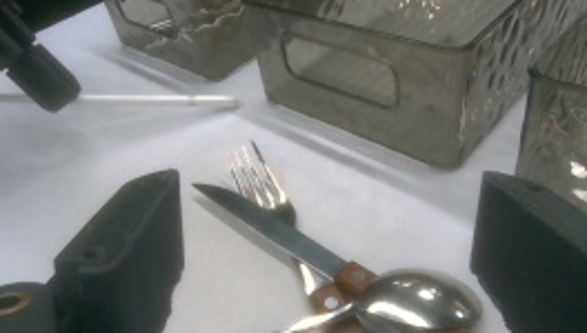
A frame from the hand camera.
Q1. Point (21, 307) to point (267, 65), how far? (Unit: centimetres) Write numbers in words.
A1. twenty-eight centimetres

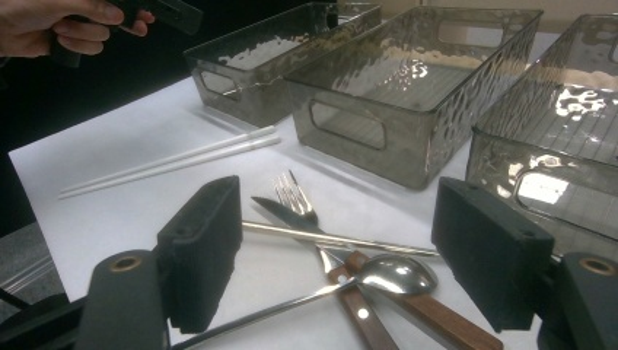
Q2. Point (333, 164) to point (126, 158), how far? (Unit: centimetres) Write numbers in words.
A2. twenty-six centimetres

